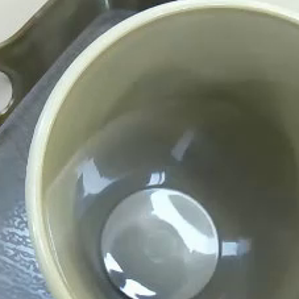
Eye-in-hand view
> Let me know the depth of pixel (58, 26). Report lengths in cm. A rough figure will do. Number only.
26
> Give the 3D distance separating pixel (7, 220) and pixel (9, 126). Report lengths in cm. A rough figure will do. Number only.
5
> Range to pixel (212, 28)? Report lengths in cm. A rough figure will do. Number only.
10
> What's the range from the camera to pixel (225, 64)? Report lengths in cm. A rough figure will do. Number only.
11
